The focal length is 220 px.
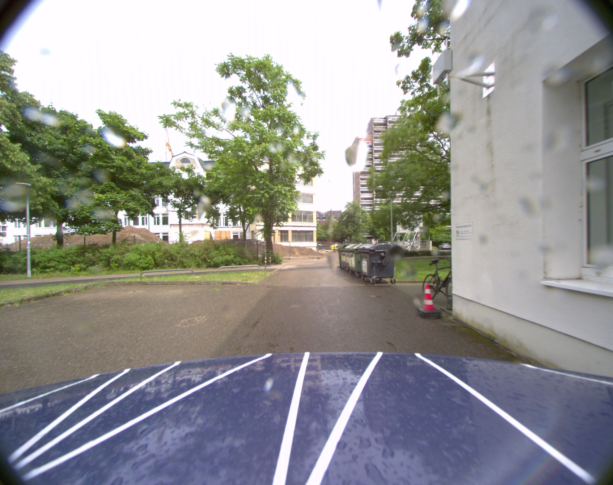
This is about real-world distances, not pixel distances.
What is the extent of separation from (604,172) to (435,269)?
1129cm

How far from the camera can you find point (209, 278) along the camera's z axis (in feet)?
30.4

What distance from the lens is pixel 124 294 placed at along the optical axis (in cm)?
716

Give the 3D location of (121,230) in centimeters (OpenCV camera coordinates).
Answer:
(-1129, -87, 1305)

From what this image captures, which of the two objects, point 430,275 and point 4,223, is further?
point 4,223

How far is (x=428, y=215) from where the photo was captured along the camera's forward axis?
20.9 metres

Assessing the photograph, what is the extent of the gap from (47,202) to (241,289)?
13387 mm

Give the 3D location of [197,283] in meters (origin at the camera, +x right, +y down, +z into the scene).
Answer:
(-4.27, 1.48, 8.34)

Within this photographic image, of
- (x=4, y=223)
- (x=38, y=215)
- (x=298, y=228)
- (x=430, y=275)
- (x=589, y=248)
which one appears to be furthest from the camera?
(x=298, y=228)

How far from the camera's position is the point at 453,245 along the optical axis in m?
3.82

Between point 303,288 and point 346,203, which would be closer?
point 303,288

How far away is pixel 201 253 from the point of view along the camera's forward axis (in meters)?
13.6

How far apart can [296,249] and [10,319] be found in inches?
1162

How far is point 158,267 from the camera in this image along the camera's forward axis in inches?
537

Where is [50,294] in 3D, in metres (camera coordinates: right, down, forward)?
(-8.46, 1.62, 7.08)

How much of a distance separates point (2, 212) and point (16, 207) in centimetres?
62

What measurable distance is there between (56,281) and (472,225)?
53.7 ft

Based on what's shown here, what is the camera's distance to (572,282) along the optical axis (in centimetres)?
234

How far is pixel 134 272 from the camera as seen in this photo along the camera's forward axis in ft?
39.9

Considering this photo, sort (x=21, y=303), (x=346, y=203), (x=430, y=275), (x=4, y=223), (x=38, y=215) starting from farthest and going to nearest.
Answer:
(x=346, y=203)
(x=4, y=223)
(x=38, y=215)
(x=430, y=275)
(x=21, y=303)

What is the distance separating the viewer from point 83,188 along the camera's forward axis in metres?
13.1

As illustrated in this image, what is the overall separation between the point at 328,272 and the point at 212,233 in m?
40.4

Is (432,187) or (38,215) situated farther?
(432,187)
